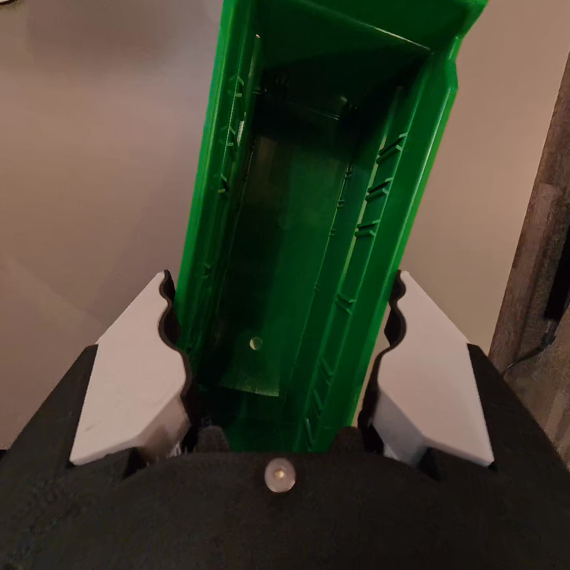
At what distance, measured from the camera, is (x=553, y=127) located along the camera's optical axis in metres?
1.19

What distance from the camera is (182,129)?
27.4 centimetres

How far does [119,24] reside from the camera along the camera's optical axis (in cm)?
25.6

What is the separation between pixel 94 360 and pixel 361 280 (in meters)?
0.13

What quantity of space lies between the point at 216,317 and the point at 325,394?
0.354 feet

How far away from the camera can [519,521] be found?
0.05 meters

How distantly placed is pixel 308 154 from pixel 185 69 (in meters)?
0.17

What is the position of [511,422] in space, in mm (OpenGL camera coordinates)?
(53, -33, -62)

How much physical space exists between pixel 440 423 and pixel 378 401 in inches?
0.57

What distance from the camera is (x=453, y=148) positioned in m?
0.30

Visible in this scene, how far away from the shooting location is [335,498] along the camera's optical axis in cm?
4.5

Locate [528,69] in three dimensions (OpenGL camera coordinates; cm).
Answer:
(26.5, 23.4, -29.7)

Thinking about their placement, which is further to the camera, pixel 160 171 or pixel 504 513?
pixel 160 171

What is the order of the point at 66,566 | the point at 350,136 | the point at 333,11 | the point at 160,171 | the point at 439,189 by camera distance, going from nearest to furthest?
1. the point at 66,566
2. the point at 333,11
3. the point at 350,136
4. the point at 160,171
5. the point at 439,189

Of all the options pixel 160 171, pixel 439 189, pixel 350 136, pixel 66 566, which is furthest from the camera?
pixel 439 189

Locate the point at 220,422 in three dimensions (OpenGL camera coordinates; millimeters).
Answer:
(-52, -111, -209)

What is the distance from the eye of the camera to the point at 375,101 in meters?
0.19

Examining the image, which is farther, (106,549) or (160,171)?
(160,171)

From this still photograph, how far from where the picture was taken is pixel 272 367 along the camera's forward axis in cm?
23.7

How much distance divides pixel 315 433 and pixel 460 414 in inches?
5.13

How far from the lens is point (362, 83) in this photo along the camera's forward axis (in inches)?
7.03

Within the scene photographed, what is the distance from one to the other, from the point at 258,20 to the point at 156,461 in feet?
0.75

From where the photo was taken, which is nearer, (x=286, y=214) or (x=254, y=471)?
(x=254, y=471)
